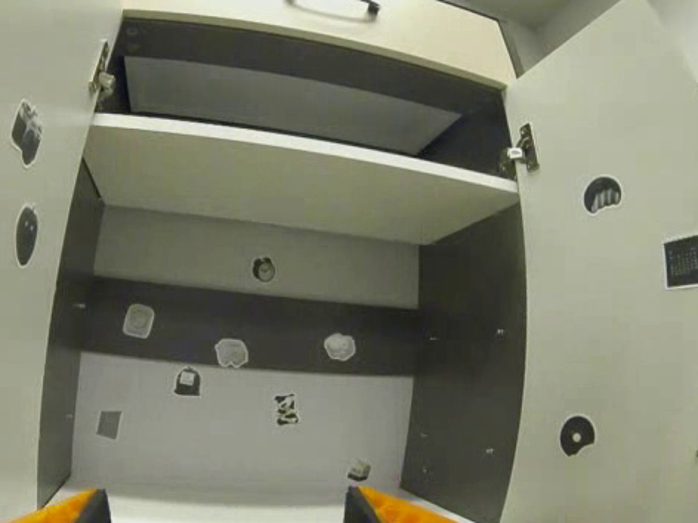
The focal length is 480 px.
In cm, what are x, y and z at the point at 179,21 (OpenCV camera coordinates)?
(-5.0, -9.0, 12.8)

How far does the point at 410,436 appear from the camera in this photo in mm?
205

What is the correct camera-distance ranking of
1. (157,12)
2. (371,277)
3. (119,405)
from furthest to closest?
(371,277) → (119,405) → (157,12)

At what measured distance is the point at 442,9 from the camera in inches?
6.19

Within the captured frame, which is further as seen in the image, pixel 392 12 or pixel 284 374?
pixel 284 374

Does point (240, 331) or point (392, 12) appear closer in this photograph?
point (392, 12)

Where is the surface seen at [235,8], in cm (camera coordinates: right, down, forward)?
(-3.2, -9.5, 13.1)

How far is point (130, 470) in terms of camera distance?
16.5cm

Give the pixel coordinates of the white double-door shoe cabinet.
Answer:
(293,167)

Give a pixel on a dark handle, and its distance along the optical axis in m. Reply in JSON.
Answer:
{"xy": [370, 8], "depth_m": 0.145}

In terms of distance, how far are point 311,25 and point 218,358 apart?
0.493 ft

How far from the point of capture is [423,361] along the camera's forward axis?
210mm

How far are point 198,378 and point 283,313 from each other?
48 mm

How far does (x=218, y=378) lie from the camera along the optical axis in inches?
7.35

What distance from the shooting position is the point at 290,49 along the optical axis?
0.146m

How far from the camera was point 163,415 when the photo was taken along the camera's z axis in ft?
0.576

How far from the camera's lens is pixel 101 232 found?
7.15 inches

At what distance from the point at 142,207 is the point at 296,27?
107 mm
